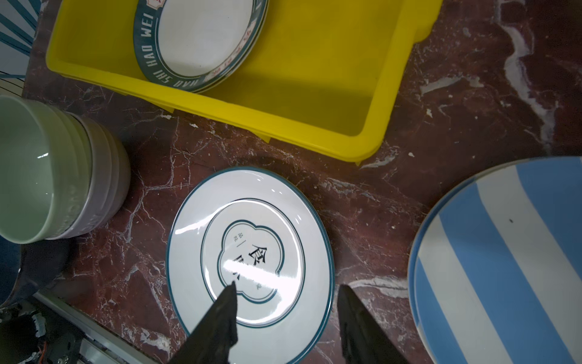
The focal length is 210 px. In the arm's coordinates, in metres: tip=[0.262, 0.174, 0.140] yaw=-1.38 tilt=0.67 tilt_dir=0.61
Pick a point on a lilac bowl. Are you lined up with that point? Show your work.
Lilac bowl: at (104, 189)
Spot straight below the gripper: (318, 249)
Offset right in the picture ≈ -0.255 m
Offset up in the picture ≈ 0.060 m
Picture right, in the arm's axes = (cos(yaw), sin(yaw)) = (cos(-1.38), sin(-1.38)) = (0.190, -0.982)
Picture up, in the arm's axes = (-sin(yaw), cos(yaw)) = (0.982, 0.190)
Move = offset right · picture right + offset up · picture up = -0.255 · (0.190, -0.982) + 0.060 · (0.982, 0.190) = (0.010, 0.262) m
Goal = tip + move = (0.262, 0.174) + (0.010, 0.262) = (0.272, 0.436) m
Distance to move = √(0.010² + 0.262²) = 0.262 m
Lined up (within 0.02 m)? 0.262 ≥ 0.02, so no
